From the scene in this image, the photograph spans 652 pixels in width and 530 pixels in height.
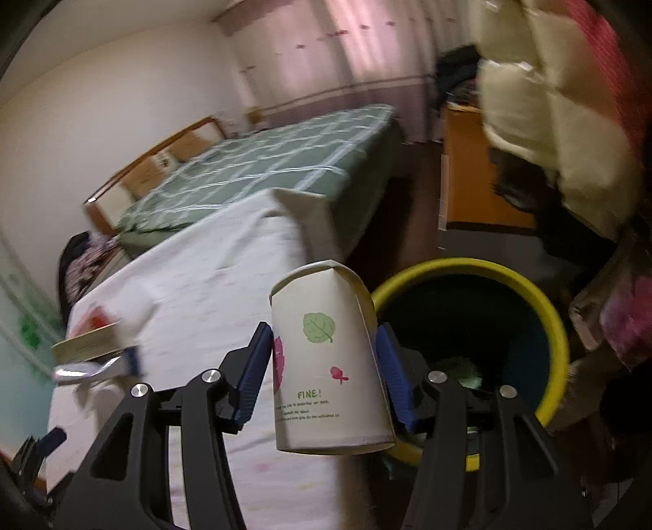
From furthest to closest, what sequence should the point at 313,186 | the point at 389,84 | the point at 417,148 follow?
the point at 417,148 → the point at 389,84 → the point at 313,186

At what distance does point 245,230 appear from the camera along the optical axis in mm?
362

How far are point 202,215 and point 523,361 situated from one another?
118.8 cm

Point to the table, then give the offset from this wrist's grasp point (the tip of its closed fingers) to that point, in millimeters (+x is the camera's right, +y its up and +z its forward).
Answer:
[204,284], offset (-163, 12, 183)

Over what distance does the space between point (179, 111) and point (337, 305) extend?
321.1 centimetres

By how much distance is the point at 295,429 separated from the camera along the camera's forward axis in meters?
0.082

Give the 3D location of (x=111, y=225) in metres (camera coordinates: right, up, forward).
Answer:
(-1.977, 0.385, 1.686)

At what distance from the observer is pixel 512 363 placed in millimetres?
240

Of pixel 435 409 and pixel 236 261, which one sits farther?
pixel 236 261

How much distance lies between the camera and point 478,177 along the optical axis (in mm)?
617

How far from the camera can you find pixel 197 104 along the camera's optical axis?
2.315m

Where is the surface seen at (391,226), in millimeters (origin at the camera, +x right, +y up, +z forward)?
(446, 269, 1593)

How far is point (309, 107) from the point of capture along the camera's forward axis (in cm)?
258.7

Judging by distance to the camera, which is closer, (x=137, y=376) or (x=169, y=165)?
(x=137, y=376)

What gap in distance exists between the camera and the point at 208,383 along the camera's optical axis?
71mm

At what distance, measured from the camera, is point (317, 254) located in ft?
1.800

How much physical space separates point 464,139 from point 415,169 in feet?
4.139

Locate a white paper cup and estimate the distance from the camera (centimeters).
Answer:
(327,367), 9.4 centimeters

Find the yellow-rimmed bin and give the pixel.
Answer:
[554, 327]

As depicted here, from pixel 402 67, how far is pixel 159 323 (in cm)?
283.4
